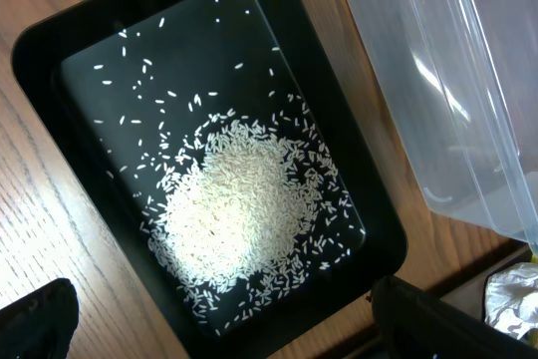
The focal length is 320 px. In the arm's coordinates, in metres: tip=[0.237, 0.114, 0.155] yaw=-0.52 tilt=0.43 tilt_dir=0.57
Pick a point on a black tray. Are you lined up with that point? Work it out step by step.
Black tray: at (48, 61)
Spot straight below the gripper: (178, 207)
Gap right in the image ≈ -0.089 m
Gap up in the image ≈ 0.103 m
Image right, in the arm's axes = (cos(yaw), sin(yaw)) = (cos(-0.52), sin(-0.52)) = (0.868, -0.497)
Image up, in the arm's axes = (-sin(yaw), cos(yaw)) = (0.497, 0.868)
Move = gap right × image right + gap up × image up = -0.089 × (0.868, -0.497) + 0.103 × (0.497, 0.868) = (-0.026, 0.134) m
Goal = tip + move = (0.237, 0.114) + (-0.026, 0.134) = (0.211, 0.248) m
Length of the move = √((-0.026)² + 0.134²) = 0.136 m
Lined up (within 0.02 m)? 0.136 ≥ 0.02, so no
